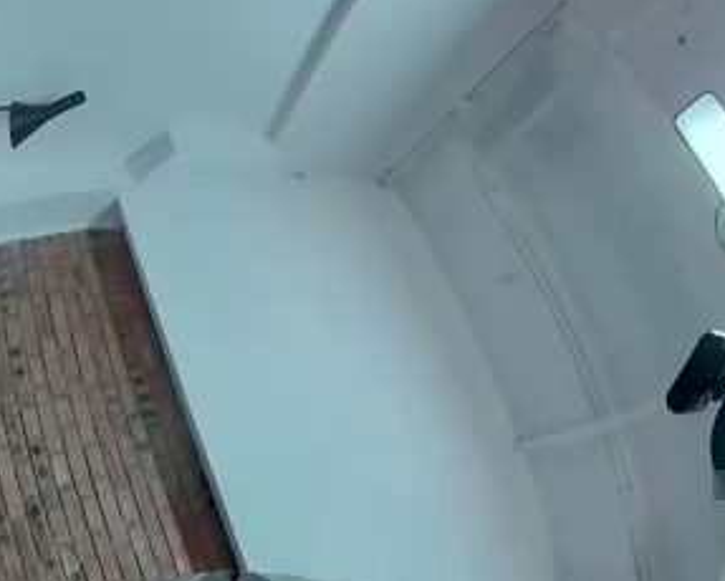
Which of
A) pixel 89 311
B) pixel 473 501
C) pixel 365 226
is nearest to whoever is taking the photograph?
pixel 89 311

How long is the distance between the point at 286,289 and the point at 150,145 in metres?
0.777

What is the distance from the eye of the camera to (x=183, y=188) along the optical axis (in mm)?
1450

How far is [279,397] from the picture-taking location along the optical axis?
47.96 inches

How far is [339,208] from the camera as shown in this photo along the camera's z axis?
1980 mm

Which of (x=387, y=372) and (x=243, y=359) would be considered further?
(x=387, y=372)

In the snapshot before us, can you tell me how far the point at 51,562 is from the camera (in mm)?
627

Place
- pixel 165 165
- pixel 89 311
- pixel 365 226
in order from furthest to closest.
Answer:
pixel 365 226, pixel 165 165, pixel 89 311

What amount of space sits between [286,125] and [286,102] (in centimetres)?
9.3

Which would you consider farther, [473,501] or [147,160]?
[473,501]

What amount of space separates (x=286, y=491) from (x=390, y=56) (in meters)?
1.678

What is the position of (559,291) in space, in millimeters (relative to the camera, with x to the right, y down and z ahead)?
(911, -22, 1837)

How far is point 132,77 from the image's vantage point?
1.080 meters

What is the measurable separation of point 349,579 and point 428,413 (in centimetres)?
76.9

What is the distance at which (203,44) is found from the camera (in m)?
1.145

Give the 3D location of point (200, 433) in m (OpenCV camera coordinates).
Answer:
(-0.462, 0.414, 0.993)

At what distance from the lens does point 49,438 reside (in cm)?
80.5

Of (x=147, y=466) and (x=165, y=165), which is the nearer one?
(x=147, y=466)

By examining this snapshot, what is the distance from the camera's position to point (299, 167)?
1891 mm

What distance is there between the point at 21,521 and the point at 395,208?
2265 mm

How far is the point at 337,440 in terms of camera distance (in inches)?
50.04

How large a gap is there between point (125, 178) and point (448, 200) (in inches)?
62.88

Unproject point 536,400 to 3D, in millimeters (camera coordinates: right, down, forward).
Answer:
(879, 495, 1885)
